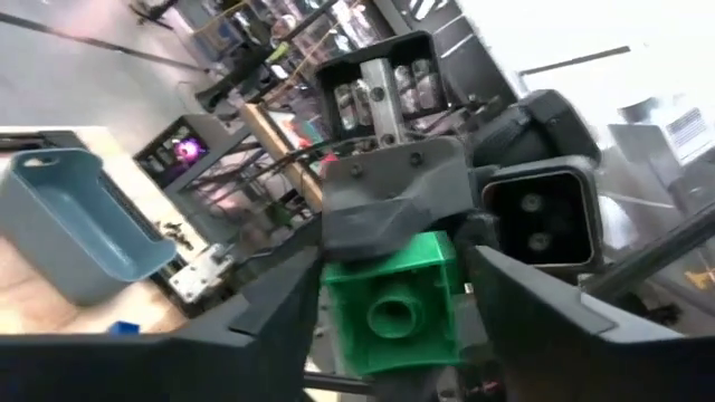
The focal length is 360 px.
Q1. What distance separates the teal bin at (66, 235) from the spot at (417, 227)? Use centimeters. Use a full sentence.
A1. A straight line from the teal bin at (66, 235) to the spot at (417, 227) would be 46.6cm long.

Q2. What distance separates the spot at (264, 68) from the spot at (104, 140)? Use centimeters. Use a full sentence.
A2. A straight line from the spot at (264, 68) to the spot at (104, 140) would be 319.5cm long.

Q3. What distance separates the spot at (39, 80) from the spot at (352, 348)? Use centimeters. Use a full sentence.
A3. A straight line from the spot at (39, 80) to the spot at (352, 348) would be 261.9cm long.

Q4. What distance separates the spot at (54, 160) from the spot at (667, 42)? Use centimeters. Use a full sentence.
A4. A straight line from the spot at (54, 160) to the spot at (667, 42) would be 338.3cm long.

